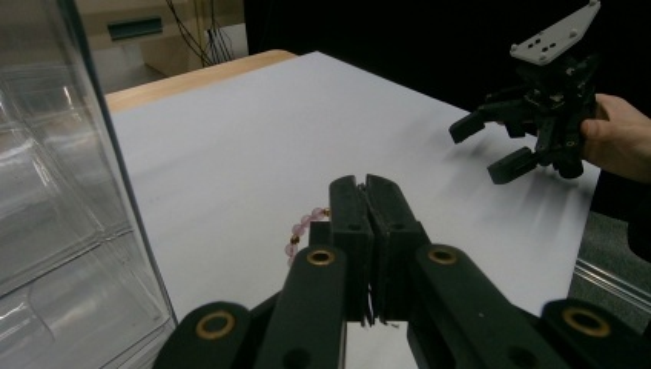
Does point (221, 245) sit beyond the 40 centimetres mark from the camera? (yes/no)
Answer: no
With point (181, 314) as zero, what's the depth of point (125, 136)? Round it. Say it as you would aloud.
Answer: fifteen centimetres
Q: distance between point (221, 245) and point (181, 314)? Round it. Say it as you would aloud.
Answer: six centimetres
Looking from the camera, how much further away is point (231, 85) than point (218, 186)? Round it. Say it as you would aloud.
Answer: eighteen centimetres
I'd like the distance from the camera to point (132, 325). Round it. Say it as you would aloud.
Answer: twenty-two centimetres
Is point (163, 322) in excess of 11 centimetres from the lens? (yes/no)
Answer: yes
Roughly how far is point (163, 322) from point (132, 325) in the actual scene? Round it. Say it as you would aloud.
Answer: two centimetres
